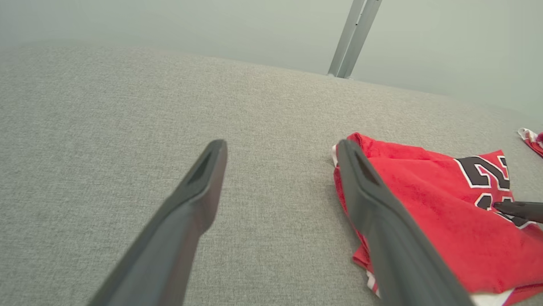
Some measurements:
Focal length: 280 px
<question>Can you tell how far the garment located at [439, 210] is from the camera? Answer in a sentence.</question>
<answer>The estimated depth of the garment located at [439, 210] from the camera is 25.3 cm.</answer>
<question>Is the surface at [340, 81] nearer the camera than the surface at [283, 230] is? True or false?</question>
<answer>False.</answer>
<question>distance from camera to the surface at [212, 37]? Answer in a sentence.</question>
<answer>In camera coordinates, the surface at [212, 37] has a depth of 72.7 cm.</answer>
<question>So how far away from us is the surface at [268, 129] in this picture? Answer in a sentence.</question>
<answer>The surface at [268, 129] sits 32.3 cm from the camera.</answer>
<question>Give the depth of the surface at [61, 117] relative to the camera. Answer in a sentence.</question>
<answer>The camera sees the surface at [61, 117] at a depth of 27.5 cm.</answer>
